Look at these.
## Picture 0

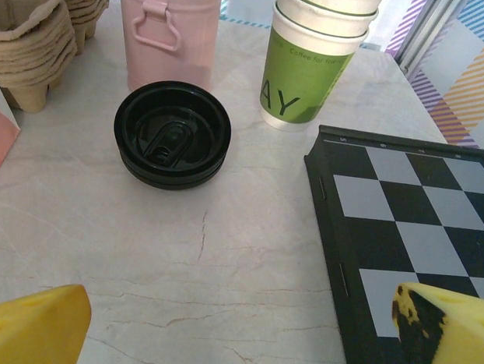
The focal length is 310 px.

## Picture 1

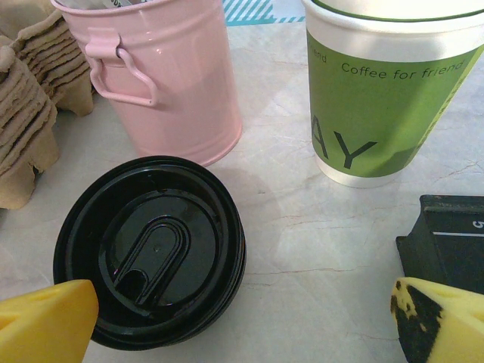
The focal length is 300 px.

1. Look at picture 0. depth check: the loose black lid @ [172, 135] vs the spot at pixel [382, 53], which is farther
Between the loose black lid @ [172, 135] and the spot at pixel [382, 53], the greater distance from the camera belongs to the spot at pixel [382, 53].
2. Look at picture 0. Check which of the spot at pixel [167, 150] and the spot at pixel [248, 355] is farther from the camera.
Comparing the spot at pixel [167, 150] with the spot at pixel [248, 355], the object at greater depth is the spot at pixel [167, 150].
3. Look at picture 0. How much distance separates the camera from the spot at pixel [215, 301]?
The spot at pixel [215, 301] sits 20.2cm from the camera.
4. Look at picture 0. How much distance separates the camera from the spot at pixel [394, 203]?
From where the picture was taken, the spot at pixel [394, 203] is about 23.8cm away.
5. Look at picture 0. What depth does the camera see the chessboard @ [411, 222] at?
The chessboard @ [411, 222] appears at a camera distance of 22.8cm.
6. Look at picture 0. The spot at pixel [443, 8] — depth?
The distance between the camera and the spot at pixel [443, 8] comes out to 49.4cm.
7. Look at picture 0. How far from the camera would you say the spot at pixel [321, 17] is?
The camera sees the spot at pixel [321, 17] at a depth of 23.6cm.
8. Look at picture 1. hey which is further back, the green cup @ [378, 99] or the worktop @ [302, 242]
Between the green cup @ [378, 99] and the worktop @ [302, 242], the greater distance from the camera belongs to the worktop.
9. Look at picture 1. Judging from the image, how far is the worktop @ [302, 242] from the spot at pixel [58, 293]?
The distance separating the worktop @ [302, 242] and the spot at pixel [58, 293] is roughly 13.0cm.
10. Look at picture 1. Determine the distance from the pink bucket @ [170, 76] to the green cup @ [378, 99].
The actual distance between the pink bucket @ [170, 76] and the green cup @ [378, 99] is close to 10.8cm.
